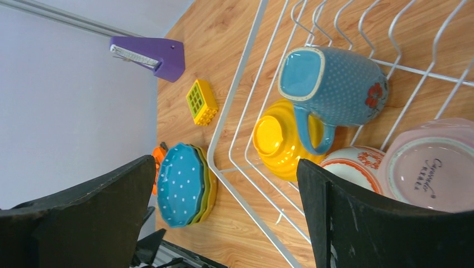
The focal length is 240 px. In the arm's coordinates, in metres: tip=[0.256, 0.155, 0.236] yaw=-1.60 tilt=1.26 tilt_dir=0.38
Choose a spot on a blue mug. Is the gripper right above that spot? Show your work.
Blue mug: pixel (333, 85)
Spot straight below the gripper: (347, 166)
Error right in the image ≈ 0.019 m, ignoring height (the point only appears left of the landing spot because of the viewpoint)
Error up in the image ≈ 0.070 m
Image right, in the arm's axes = (cos(yaw), sin(yaw)) = (cos(-1.60), sin(-1.60)) = (-0.029, -1.000)
Image up, in the arm's axes = (-sin(yaw), cos(yaw)) = (1.000, -0.029)
Move = error right · image right + error up · image up = 0.019 · (-0.029, -1.000) + 0.070 · (1.000, -0.029) = (0.069, -0.021) m
Target = tip + move = (0.256, 0.155) + (0.069, -0.021) = (0.325, 0.134) m
Distance to move = √(0.069² + (-0.021)²) = 0.072 m
Lined up (within 0.02 m)? 0.072 ≥ 0.02, so no
